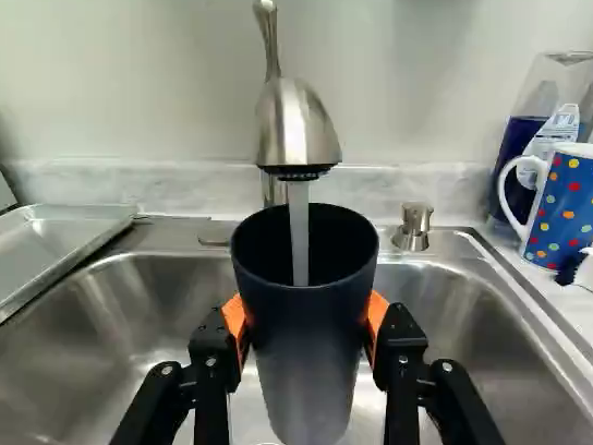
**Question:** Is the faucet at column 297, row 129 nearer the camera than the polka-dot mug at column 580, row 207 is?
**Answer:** yes

